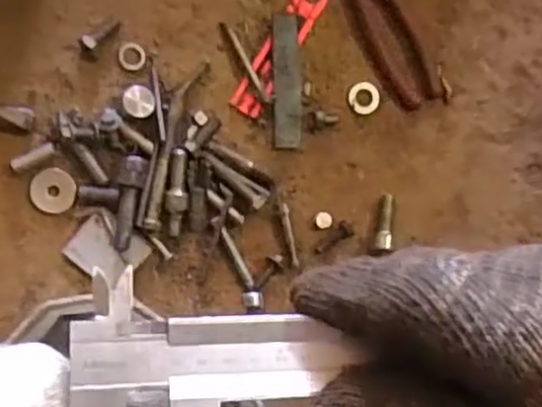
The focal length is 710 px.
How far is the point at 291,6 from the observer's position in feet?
1.711

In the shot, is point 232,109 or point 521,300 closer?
point 521,300

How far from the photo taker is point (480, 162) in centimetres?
54.0

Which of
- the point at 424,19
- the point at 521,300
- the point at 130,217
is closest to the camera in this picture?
the point at 521,300

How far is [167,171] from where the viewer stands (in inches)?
19.35

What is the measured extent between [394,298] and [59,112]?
33.0 centimetres

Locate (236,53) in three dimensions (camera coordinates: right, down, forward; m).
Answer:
(-0.025, -0.106, 0.514)

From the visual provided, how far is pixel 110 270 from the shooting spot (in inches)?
19.43

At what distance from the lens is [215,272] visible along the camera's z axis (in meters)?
0.509

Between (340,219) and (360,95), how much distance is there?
9.3 cm

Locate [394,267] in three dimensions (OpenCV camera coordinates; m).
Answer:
(0.044, 0.023, 0.249)

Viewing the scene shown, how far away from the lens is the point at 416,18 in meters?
0.537

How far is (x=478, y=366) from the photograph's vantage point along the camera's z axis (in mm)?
229

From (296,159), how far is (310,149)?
13mm

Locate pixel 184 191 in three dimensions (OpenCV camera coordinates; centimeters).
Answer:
(-6.1, -0.8, 49.6)

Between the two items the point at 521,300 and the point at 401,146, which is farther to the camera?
the point at 401,146

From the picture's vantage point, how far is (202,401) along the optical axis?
25.7cm

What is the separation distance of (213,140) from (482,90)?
209mm

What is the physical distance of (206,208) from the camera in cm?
50.2

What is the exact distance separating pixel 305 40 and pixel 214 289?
0.193 m

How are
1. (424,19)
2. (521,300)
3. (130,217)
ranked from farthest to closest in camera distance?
(424,19), (130,217), (521,300)

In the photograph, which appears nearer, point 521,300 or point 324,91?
point 521,300

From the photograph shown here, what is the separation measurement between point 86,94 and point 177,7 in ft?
0.301
